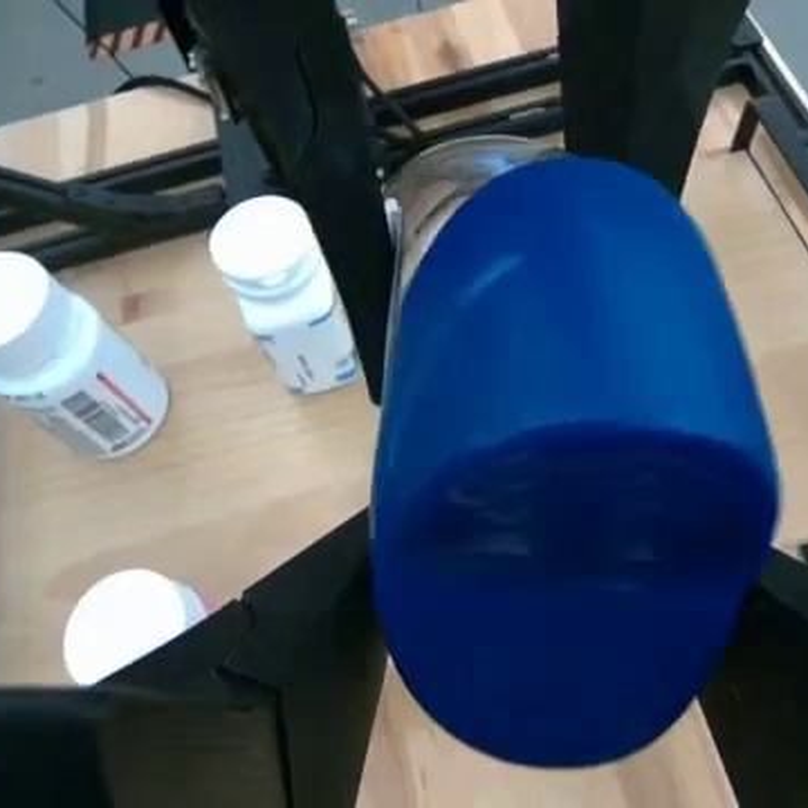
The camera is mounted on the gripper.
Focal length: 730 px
Suppose the cap near (3, 306) leans over sideways onto the blue bottle near (575, 472). Which side of the cap near (3, 306) should be propped, left or right, camera's view?

right

If the camera were level and pointing due south, would the blue bottle near (575, 472) be toward the east or west?

west

If the cap near (3, 306) and the blue bottle near (575, 472) were lined up directly in front of the lens without changing how far each is from it, which would be at least partly hidden, the blue bottle near (575, 472) or the cap near (3, 306)?

the cap

